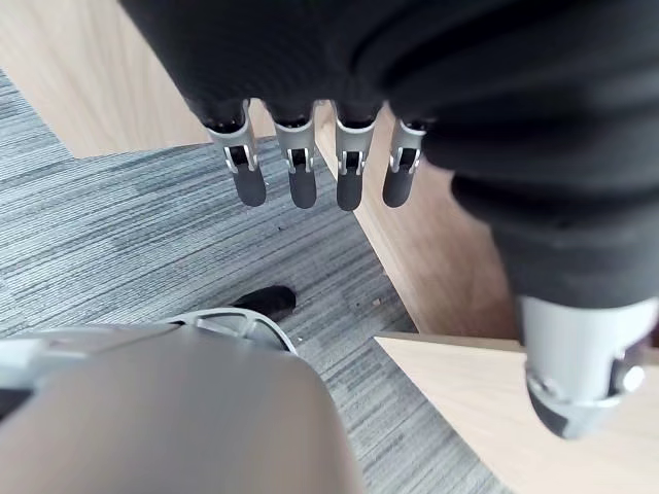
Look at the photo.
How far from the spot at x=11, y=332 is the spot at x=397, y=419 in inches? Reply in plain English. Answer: In the real scene, the spot at x=397, y=419 and the spot at x=11, y=332 are separated by 26.3 inches, point to point.
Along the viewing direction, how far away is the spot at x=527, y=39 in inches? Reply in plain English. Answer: The camera sees the spot at x=527, y=39 at a depth of 1.5 inches.
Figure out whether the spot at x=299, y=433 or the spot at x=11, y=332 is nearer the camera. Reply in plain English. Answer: Comparing the spot at x=11, y=332 with the spot at x=299, y=433, the nearer to the camera is the spot at x=299, y=433.
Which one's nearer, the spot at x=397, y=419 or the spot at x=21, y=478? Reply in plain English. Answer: Of the spot at x=397, y=419 and the spot at x=21, y=478, the lower depth value goes to the spot at x=21, y=478.
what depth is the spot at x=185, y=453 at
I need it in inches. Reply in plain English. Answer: The distance between the lens and the spot at x=185, y=453 is 4.5 inches.
